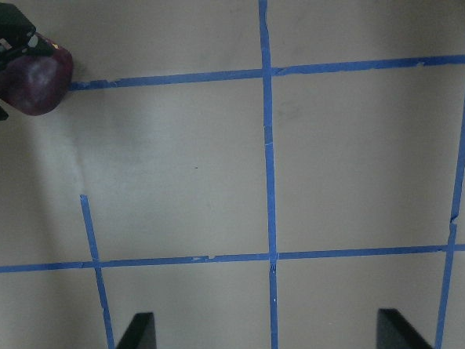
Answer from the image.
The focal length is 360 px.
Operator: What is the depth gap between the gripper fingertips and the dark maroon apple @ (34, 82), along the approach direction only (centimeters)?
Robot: 23.0 centimeters along the approach axis.
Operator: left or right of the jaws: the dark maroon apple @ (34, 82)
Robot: For the dark maroon apple @ (34, 82), it's left.
